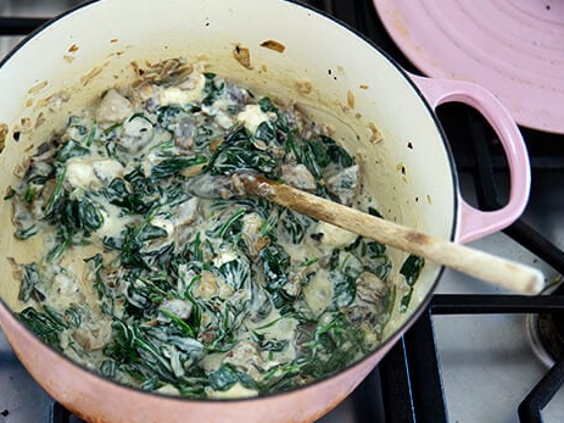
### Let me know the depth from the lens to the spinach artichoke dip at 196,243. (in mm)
The range from the camera to the spinach artichoke dip at 196,243 is 839 mm.

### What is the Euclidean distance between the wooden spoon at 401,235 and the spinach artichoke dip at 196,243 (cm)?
The distance from the wooden spoon at 401,235 to the spinach artichoke dip at 196,243 is 15.5 cm.

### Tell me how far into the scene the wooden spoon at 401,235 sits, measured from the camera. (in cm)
Along the camera's viewing axis, the wooden spoon at 401,235 is 73.3 cm out.

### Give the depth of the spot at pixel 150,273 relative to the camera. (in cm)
Seen from the camera, the spot at pixel 150,273 lies at a depth of 83.3 cm.

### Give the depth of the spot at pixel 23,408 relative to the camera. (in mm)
In camera coordinates, the spot at pixel 23,408 has a depth of 835 mm.

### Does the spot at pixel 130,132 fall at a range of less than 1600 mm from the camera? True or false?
true

